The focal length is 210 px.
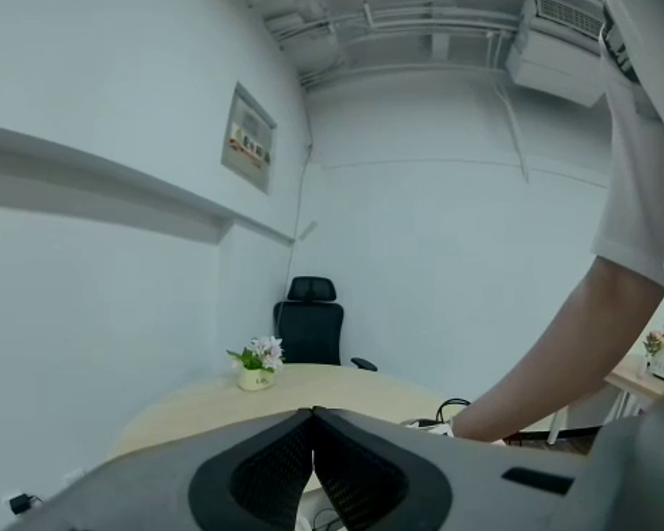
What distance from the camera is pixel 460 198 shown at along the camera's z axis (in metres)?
1.51

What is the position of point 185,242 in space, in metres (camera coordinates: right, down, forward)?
(-0.679, -0.129, 0.886)

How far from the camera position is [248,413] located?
0.48 m

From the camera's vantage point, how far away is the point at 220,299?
1.06 meters

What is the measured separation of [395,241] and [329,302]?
0.67 meters

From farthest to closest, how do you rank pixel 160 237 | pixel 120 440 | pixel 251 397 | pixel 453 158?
1. pixel 453 158
2. pixel 160 237
3. pixel 251 397
4. pixel 120 440

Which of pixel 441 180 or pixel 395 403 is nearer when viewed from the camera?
pixel 395 403

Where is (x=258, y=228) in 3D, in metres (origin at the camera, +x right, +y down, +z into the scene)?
(-0.451, -0.241, 1.303)

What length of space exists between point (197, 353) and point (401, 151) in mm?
1990

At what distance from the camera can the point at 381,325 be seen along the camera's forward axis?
1.55 meters

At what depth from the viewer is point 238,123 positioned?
1087mm

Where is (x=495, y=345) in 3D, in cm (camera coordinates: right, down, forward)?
(120.2, 52.7, 132.7)

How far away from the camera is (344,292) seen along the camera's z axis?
165.2 cm

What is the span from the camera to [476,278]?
142.5cm

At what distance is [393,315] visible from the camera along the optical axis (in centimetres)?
154.1

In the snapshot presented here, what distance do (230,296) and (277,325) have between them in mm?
484

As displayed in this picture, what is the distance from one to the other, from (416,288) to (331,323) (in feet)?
2.21

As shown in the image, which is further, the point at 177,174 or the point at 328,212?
the point at 328,212

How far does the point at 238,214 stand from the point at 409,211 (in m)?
1.19

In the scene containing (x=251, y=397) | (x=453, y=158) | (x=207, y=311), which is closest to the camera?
(x=251, y=397)

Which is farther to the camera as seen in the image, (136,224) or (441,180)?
(441,180)

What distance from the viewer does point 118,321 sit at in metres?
0.54

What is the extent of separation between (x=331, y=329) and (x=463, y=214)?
50.89 inches
